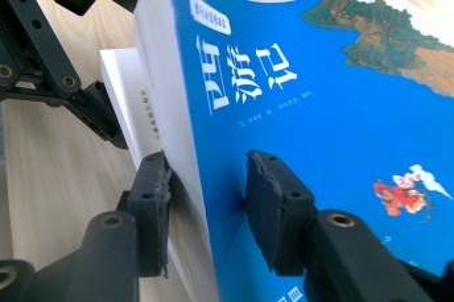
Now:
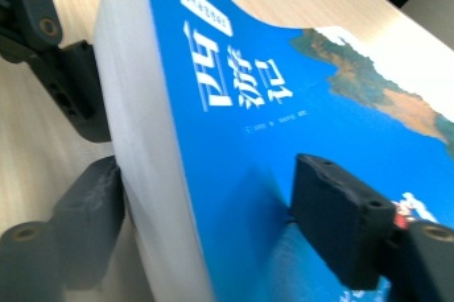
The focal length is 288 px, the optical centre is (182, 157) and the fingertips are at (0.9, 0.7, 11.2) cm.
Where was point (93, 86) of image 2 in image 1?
[109, 112]
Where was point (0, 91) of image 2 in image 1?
[59, 122]
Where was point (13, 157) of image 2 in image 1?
[74, 173]
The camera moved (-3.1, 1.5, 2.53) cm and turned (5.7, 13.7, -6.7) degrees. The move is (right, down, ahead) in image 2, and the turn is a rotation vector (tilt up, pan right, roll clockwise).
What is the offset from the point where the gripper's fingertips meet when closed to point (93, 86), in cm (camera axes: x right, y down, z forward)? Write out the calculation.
Match in image 1: (109, 112)
Lens distortion: small
Without the rotation = (109, 112) rotated by (-5.7, -13.7, 6.7) degrees = (36, 125)
Parallax in x = 36 - 93 = -57 px
Pixels from centre = 36 - 182 = -146 px
Depth = (focal length × move right - pixels from centre × move ahead) / parallax = (288 × (-3.1) - (-146) × 2.53) / (-57) = (-892.8 - (-369.38)) / (-57) = -523.42 / (-57) = 9.2 cm
Right of the camera = (x - centre x) × depth / focal length = (93 - 182) × 9.2 / 288 = -2.8 cm
Down from the camera = (y - centre y) × depth / focal length = (86 - 157) × 9.2 / 288 = -2.3 cm
From the fingertips = (right, down, depth) - fingertips = (-2.8, -2.3, 9.2) - (0.9, 0.7, 11.2) = (-3.7, -3.0, -2.0) cm
Between the fingers? no
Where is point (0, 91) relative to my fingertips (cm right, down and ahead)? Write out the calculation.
Match in image 1: (59, 122)
Lens distortion: small
Without the rotation = (59, 122) rotated by (-5.7, -13.7, 6.7) degrees = (-27, 128)
Parallax in y = 128 - 91 = 37 px
Pixels from centre = 128 - 157 = -29 px
Depth = (focal length × move down - pixels from centre × move ahead) / parallax = (288 × 1.5 - (-29) × 2.53) / 37 = (432 - (-73.37)) / 37 = 505.37 / 37 = 13.7 cm
Right of the camera = (x - centre x) × depth / focal length = (0 - 182) × 13.7 / 288 = -8.7 cm
Down from the camera = (y - centre y) × depth / focal length = (91 - 157) × 13.7 / 288 = -3.1 cm
From the fingertips = (right, down, depth) - fingertips = (-8.7, -3.1, 13.7) - (0.9, 0.7, 11.2) = (-9.6, -3.8, 2.5) cm
Between the fingers? no
